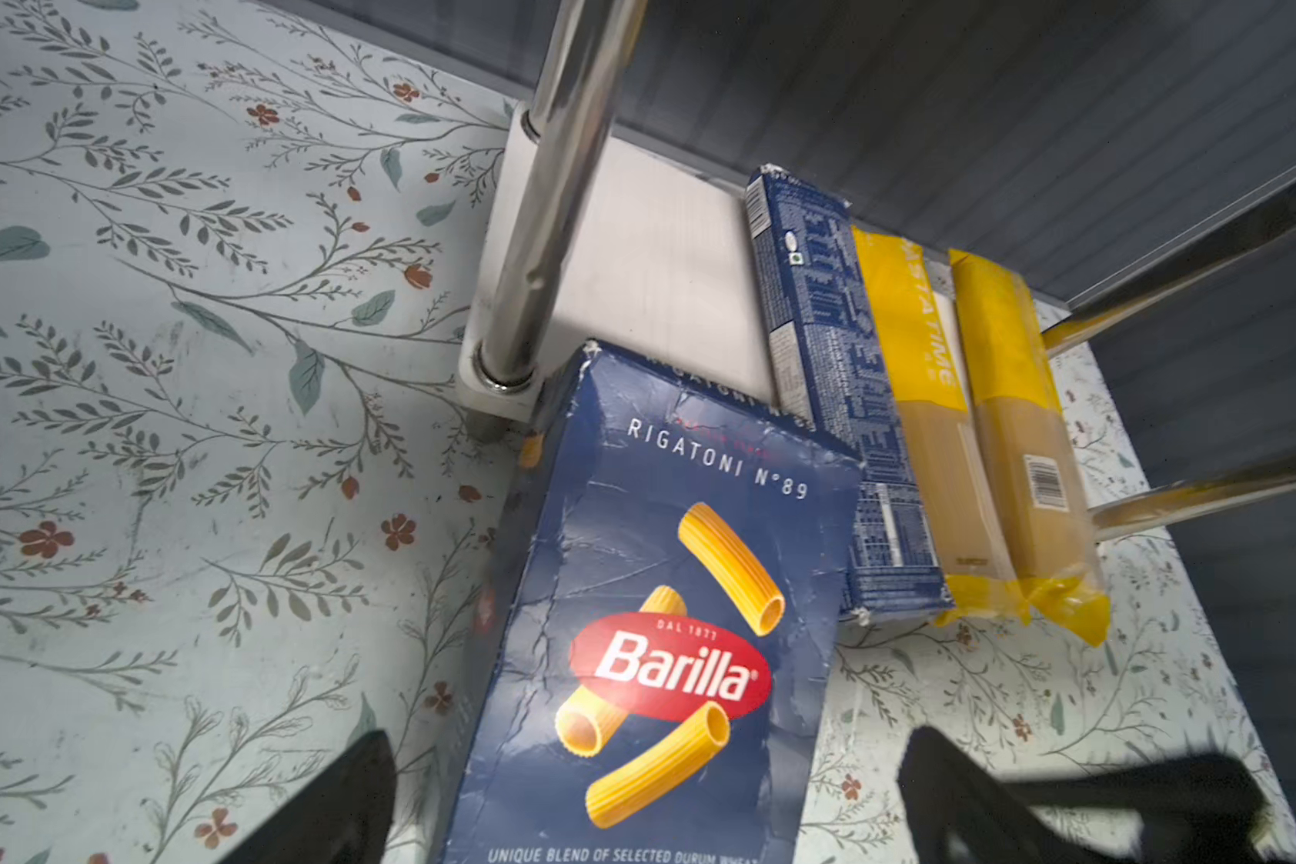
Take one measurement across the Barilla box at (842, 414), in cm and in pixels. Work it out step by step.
Physical size ≈ 27.5 cm
Opposite edges: (777, 167), (897, 618)
Size in the image = √((897 - 777)² + (618 - 167)²) = 467 px
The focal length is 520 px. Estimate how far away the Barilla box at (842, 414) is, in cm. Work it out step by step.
Depth = focal length × physical size / size in the image = 520 × 27.5 / 467 = 30.6 cm
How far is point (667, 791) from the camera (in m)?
0.182
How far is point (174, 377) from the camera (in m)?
0.245
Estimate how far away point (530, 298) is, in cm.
19.6
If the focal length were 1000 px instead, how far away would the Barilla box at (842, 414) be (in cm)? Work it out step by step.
Depth = focal length × physical size / size in the image = 1000 × 27.5 / 467 = 58.9 cm
